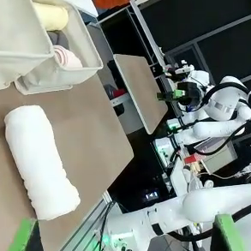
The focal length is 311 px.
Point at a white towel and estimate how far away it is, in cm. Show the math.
Pixel: (41, 160)
Endpoints: (18, 107), (61, 215)
Span in the image = sqrt((61 - 18)^2 + (215 - 107)^2) = 116 px
Actual span: about 20.2 cm
Distance from the camera = focal length * actual span / span in the image = 311 * 20.2 / 116 = 54.2 cm
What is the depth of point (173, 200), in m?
1.030
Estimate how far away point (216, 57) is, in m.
3.984
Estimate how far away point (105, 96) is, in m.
1.162
